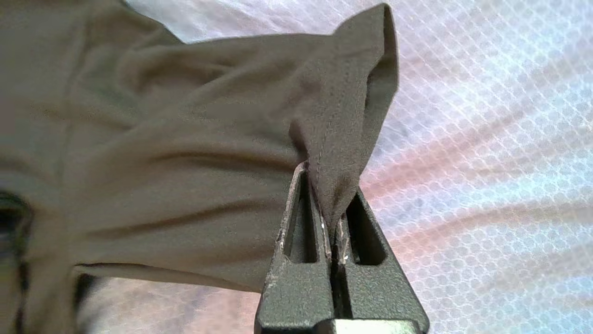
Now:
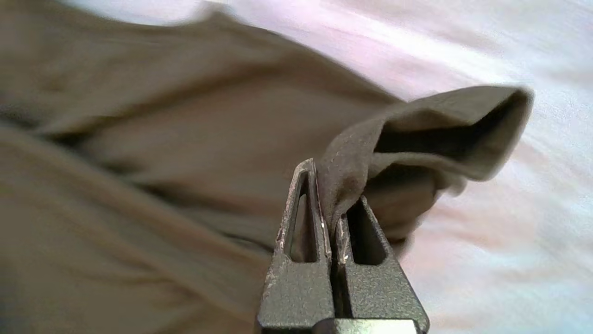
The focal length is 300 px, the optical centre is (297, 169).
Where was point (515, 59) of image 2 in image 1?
out of view
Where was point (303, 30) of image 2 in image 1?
out of view
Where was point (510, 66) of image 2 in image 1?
out of view
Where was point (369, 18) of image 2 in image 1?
out of view
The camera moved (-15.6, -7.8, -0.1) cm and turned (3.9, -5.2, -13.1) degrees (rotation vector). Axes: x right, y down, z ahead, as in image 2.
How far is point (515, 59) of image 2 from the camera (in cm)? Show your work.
Same point in image 1: out of view, so can't triangulate
Depth by eye ≈ 21.4 cm
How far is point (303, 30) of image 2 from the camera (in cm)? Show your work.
Same point in image 1: out of view, so can't triangulate
Depth by eye ≈ 23.8 cm
